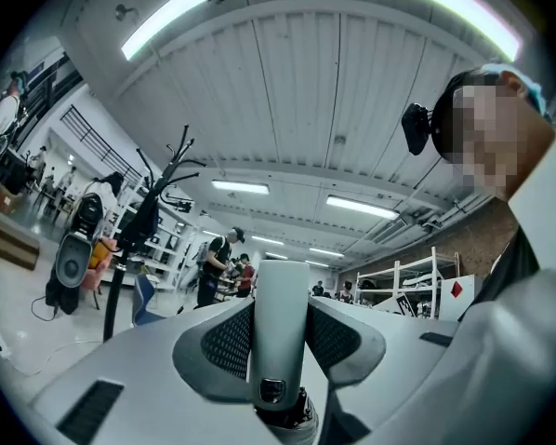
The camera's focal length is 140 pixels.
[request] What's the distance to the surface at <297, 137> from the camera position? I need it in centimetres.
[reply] 165.2
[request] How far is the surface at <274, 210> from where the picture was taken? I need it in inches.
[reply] 143.9
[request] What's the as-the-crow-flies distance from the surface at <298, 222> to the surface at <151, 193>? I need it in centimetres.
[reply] 337.8
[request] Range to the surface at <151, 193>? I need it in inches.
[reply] 20.6
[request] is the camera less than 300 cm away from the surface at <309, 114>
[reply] yes
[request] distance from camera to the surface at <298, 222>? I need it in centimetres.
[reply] 369.5
